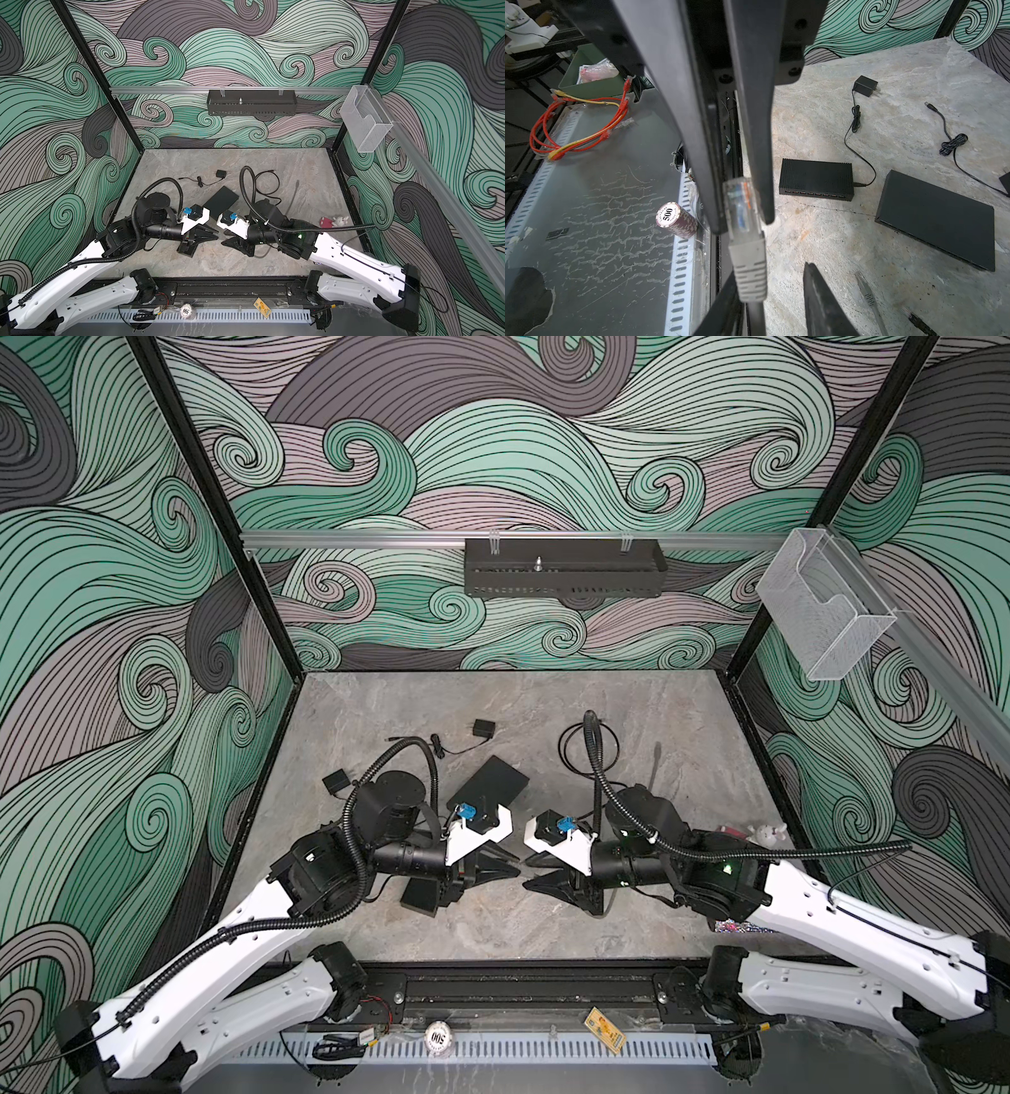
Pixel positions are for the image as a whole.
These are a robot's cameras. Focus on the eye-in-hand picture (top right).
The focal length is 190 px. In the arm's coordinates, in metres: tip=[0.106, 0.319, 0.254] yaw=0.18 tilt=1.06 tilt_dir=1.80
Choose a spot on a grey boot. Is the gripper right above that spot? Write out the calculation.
Grey boot: at (750, 267)
Where the gripper would land: (771, 272)
Offset right in the picture: about -0.004 m
Offset up in the picture: about -0.001 m
Picture right, in the arm's axes = (cos(yaw), sin(yaw)) = (cos(0.18), sin(0.18)) = (0.984, 0.179)
Picture up, in the arm's axes = (-sin(yaw), cos(yaw)) = (-0.179, 0.984)
Move = offset right * picture right + offset up * picture up = -0.004 * (0.984, 0.179) + (-0.001) * (-0.179, 0.984) = (-0.004, -0.002) m
New position = tip + move = (0.106, 0.319) + (-0.004, -0.002) = (0.102, 0.317) m
Distance to move = sqrt((-0.004)^2 + (-0.002)^2) = 0.004 m
Lined up (within 0.02 m)? 0.004 < 0.02, so yes
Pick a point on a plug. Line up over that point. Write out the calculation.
Plug: at (740, 200)
Where the gripper would land: (771, 272)
Offset right in the picture: about -0.007 m
Offset up in the picture: about 0.017 m
Picture right, in the arm's axes = (cos(yaw), sin(yaw)) = (cos(0.18), sin(0.18)) = (0.984, 0.179)
Picture up, in the arm's axes = (-sin(yaw), cos(yaw)) = (-0.179, 0.984)
Move = offset right * picture right + offset up * picture up = -0.007 * (0.984, 0.179) + 0.017 * (-0.179, 0.984) = (-0.010, 0.015) m
New position = tip + move = (0.106, 0.319) + (-0.010, 0.015) = (0.096, 0.334) m
Distance to move = sqrt((-0.010)^2 + 0.015^2) = 0.018 m
Lined up already (within 0.02 m)? 0.018 < 0.02, so yes
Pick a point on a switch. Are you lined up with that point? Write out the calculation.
Switch: at (815, 174)
Where the gripper would land: (771, 272)
Offset right in the picture: about 0.071 m
Offset up in the picture: about 0.182 m
Picture right, in the arm's axes = (cos(yaw), sin(yaw)) = (cos(0.18), sin(0.18)) = (0.984, 0.179)
Picture up, in the arm's axes = (-sin(yaw), cos(yaw)) = (-0.179, 0.984)
Move = offset right * picture right + offset up * picture up = 0.071 * (0.984, 0.179) + 0.182 * (-0.179, 0.984) = (0.037, 0.192) m
New position = tip + move = (0.106, 0.319) + (0.037, 0.192) = (0.143, 0.511) m
Distance to move = sqrt(0.037^2 + 0.192^2) = 0.196 m
Lined up (within 0.02 m)? 0.196 >= 0.02, so no
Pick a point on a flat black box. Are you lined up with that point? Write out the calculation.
Flat black box: at (933, 221)
Where the gripper would land: (771, 272)
Offset right in the picture: about 0.250 m
Offset up in the picture: about 0.091 m
Picture right, in the arm's axes = (cos(yaw), sin(yaw)) = (cos(0.18), sin(0.18)) = (0.984, 0.179)
Picture up, in the arm's axes = (-sin(yaw), cos(yaw)) = (-0.179, 0.984)
Move = offset right * picture right + offset up * picture up = 0.250 * (0.984, 0.179) + 0.091 * (-0.179, 0.984) = (0.230, 0.134) m
New position = tip + move = (0.106, 0.319) + (0.230, 0.134) = (0.336, 0.453) m
Distance to move = sqrt(0.230^2 + 0.134^2) = 0.266 m
Lined up (within 0.02 m)? 0.266 >= 0.02, so no
